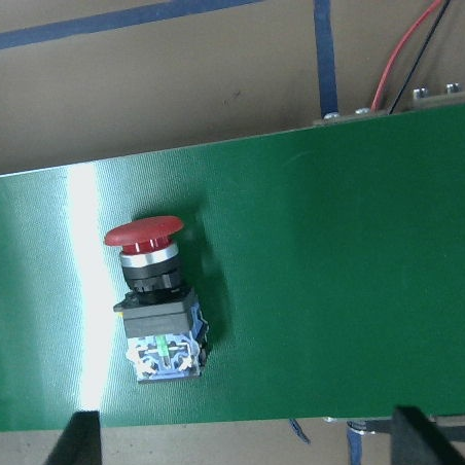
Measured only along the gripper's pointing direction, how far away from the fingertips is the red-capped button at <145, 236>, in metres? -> Roughly 0.07 m.
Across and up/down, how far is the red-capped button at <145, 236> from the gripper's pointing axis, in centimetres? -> Move 4 cm to the left and 5 cm up.
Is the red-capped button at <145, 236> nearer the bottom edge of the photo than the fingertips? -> No.
